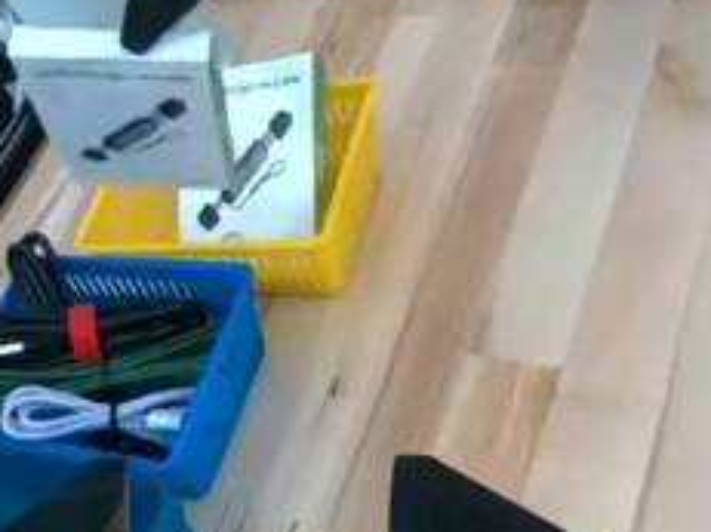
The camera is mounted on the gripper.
Is the spot at pixel <266, 142> in excess of 1100 mm from the lens? Yes or no?
no
Tell me the distance from the viewpoint to the spot at pixel <675, 56>. Measure in millimetres. A rough figure will do.
The depth is 562 mm.
Distance of the spot at pixel <290, 312> from the lens? Measure in millimetres. A rough figure will do.
Close to 534 mm.
how far is the spot at pixel <290, 312> from the spot at pixel <506, 69> in real life
Measure in millimetres. A rough figure will do.
Close to 192 mm.
Depth check: is the spot at pixel <506, 69> in front of the spot at pixel <641, 186> from the camera's point of view? Yes or no?
no
